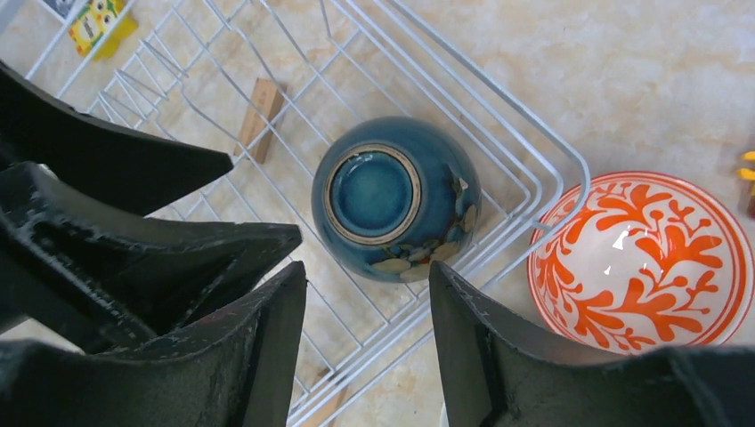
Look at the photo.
tool tip to the orange-patterned bowl at <640, 271> along axis: 0.056 meters
the rack at <360, 64> forward offset from the gripper tips along the gripper's pointing direction: 0.240 meters
the rack at <360, 64> side relative to gripper (left/right): Left
the orange-patterned bowl at <640, 271> side-to-side offset from the fingertips: 0.181 meters right
